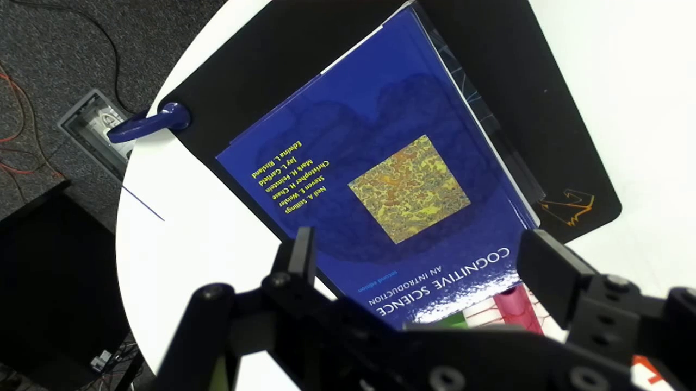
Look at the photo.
Is pixel (32, 135) in front of pixel (206, 18), as seen from the camera? -> no
Please report how much more distance separates the camera from pixel (134, 257) than from pixel (445, 52). (Unit: inches) -> ~7.5 inches
Pixel (381, 244) is how far from the camera, in inches? -> ~13.2 inches
